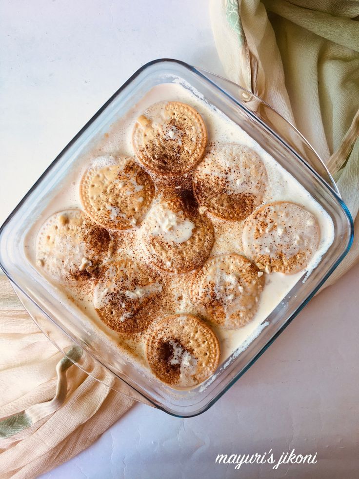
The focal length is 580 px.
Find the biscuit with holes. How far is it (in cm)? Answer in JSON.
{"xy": [230, 181], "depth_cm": 48.3}
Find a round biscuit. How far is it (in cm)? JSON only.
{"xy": [281, 237], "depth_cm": 48.2}
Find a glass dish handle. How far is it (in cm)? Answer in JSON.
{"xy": [274, 124], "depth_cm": 49.3}
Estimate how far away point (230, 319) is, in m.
0.488
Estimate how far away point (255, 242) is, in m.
0.484
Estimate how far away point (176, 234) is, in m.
0.485
